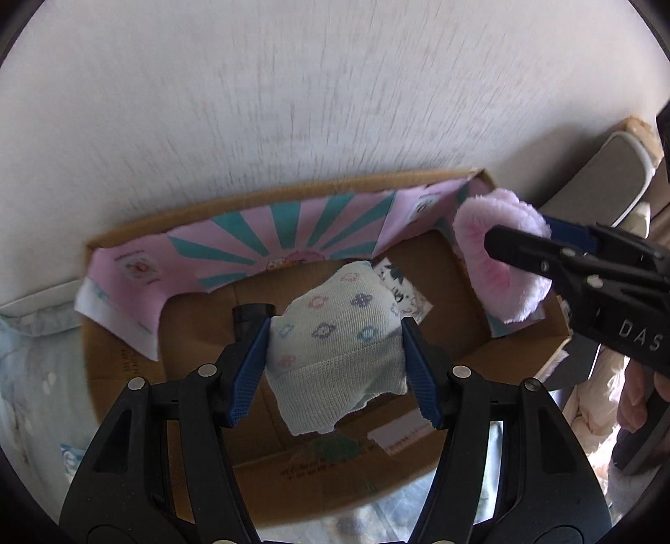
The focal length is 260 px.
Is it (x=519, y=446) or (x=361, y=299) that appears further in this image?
(x=361, y=299)

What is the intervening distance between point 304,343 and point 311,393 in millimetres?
21

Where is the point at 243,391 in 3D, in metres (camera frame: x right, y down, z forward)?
(-0.030, 0.040, 0.075)

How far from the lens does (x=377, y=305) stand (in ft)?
0.35

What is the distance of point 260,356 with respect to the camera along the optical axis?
0.315 feet

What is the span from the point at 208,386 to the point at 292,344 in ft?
0.13

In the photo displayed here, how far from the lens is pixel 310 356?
0.312 ft

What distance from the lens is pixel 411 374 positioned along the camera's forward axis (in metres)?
0.09

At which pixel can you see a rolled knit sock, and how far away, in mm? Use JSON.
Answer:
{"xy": [335, 338], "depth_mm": 97}

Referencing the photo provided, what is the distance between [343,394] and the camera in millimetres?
95

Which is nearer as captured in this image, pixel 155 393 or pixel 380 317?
pixel 155 393

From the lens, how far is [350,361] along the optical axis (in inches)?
3.77

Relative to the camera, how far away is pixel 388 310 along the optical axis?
0.352ft

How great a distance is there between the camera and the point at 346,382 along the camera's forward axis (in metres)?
0.10

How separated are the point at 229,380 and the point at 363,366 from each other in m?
0.05

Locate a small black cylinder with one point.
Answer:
[251,316]

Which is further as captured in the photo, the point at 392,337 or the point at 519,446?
the point at 392,337

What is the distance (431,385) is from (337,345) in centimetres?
4.0

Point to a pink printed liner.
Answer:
[268,234]

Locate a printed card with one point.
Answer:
(401, 293)

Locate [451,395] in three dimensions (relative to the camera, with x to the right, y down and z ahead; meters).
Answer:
(0.035, 0.038, 0.066)

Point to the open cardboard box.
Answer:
(268,456)
